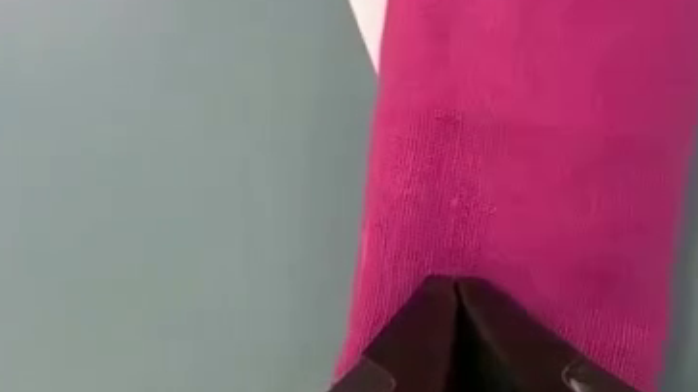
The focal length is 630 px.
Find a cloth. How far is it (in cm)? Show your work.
Location: (548, 22)
Edge pixels: (380, 88), (692, 131)
Apparent span = √((692 - 380)² + (131 - 88)²) = 315 px
Real span ≈ 6.8 cm
Depth = focal length × real span / apparent span = 630 × 6.8 / 315 = 13.6 cm
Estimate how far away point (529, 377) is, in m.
0.069
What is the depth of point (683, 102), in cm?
13.5
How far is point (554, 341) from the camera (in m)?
0.079
